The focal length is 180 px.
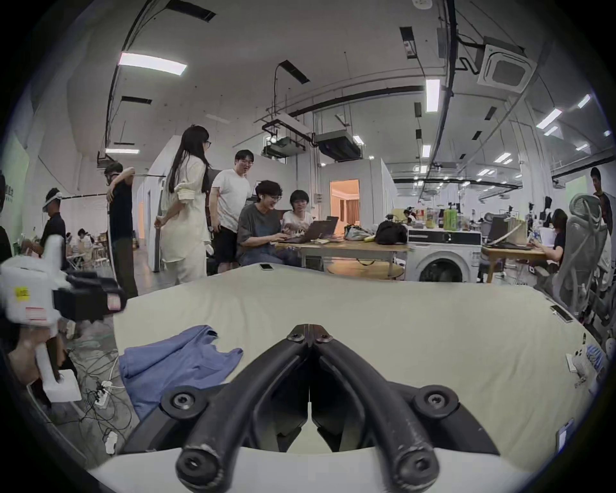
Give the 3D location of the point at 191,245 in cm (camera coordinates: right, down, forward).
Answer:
(-71.1, -0.6, 97.4)

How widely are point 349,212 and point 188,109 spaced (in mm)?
6674

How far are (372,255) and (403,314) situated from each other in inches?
29.24

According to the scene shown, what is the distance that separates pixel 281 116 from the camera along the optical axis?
11.626ft

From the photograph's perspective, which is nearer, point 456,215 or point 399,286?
point 399,286

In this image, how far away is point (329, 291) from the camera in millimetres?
845

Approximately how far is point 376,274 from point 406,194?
7.39 meters

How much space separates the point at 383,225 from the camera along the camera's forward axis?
4.180 feet

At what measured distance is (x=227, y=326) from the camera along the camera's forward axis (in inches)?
20.27

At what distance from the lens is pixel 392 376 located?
304mm

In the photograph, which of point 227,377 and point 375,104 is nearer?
point 227,377

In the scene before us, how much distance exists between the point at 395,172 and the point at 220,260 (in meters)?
7.82

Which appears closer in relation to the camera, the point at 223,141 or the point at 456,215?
the point at 456,215

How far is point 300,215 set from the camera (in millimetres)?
1952

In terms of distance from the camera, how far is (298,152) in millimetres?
5877

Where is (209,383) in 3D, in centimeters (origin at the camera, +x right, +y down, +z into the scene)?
(-21.1, 29.1, 28.0)

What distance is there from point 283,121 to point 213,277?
416.1 cm

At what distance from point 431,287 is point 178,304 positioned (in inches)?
47.29

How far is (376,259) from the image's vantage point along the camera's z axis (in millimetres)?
1302

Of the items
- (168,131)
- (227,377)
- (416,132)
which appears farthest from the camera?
(416,132)

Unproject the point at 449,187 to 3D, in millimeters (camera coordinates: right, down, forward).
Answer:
(6091, -2565, 6070)

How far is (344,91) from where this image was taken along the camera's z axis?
411.9 centimetres

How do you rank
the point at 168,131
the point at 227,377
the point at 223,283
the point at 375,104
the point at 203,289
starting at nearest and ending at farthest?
the point at 227,377 → the point at 203,289 → the point at 223,283 → the point at 168,131 → the point at 375,104
